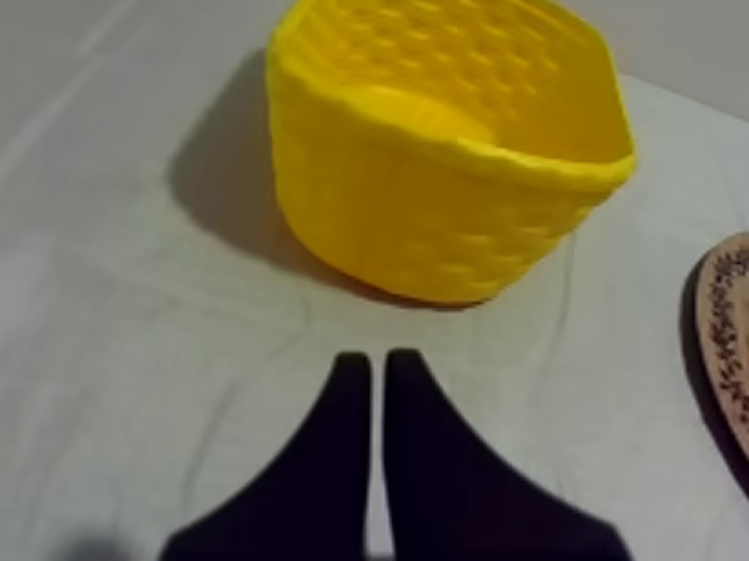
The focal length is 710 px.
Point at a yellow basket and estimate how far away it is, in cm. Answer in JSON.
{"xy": [441, 150], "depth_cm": 30.0}
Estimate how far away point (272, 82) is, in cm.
32.4
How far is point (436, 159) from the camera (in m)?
0.304
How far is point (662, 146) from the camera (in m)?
0.603
